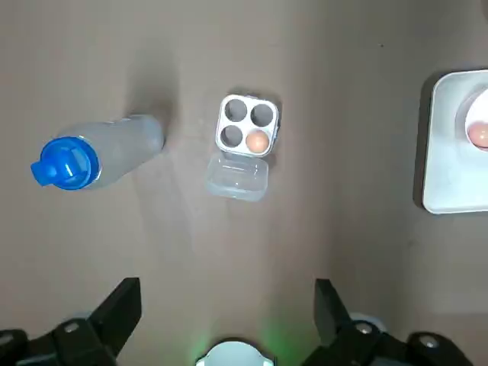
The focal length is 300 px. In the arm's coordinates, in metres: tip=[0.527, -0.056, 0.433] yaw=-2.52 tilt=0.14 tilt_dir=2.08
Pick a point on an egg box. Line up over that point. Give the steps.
Egg box: at (245, 114)
Going straight down, the gripper lands at: (247, 156)
Error right in the image ≈ -0.005 m
Error up in the image ≈ 0.076 m
Image right, in the arm's axes = (cos(yaw), sin(yaw)) = (cos(-2.52), sin(-2.52)) = (-0.813, -0.582)
Image up, in the arm's axes = (-sin(yaw), cos(yaw)) = (0.582, -0.813)
Move = error right · image right + error up · image up = -0.005 · (-0.813, -0.582) + 0.076 · (0.582, -0.813) = (0.048, -0.059) m
Goal = tip + move = (0.527, -0.056) + (0.048, -0.059) = (0.575, -0.115) m
Length of the move = √(0.048² + (-0.059)²) = 0.076 m
Lined up already (within 0.02 m)? 0.076 ≥ 0.02, so no
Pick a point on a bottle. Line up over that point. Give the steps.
Bottle: at (90, 154)
Going straight down, the gripper lands at: (247, 156)
Error right in the image ≈ -0.182 m
Error up in the image ≈ 0.037 m
Image right, in the arm's axes = (cos(yaw), sin(yaw)) = (cos(-2.52), sin(-2.52)) = (-0.813, -0.582)
Image up, in the arm's axes = (-sin(yaw), cos(yaw)) = (0.582, -0.813)
Move = error right · image right + error up · image up = -0.182 · (-0.813, -0.582) + 0.037 · (0.582, -0.813) = (0.169, 0.076) m
Goal = tip + move = (0.527, -0.056) + (0.169, 0.076) = (0.696, 0.020) m
Length of the move = √(0.169² + 0.076²) = 0.185 m
Lined up already (within 0.02 m)? 0.185 ≥ 0.02, so no
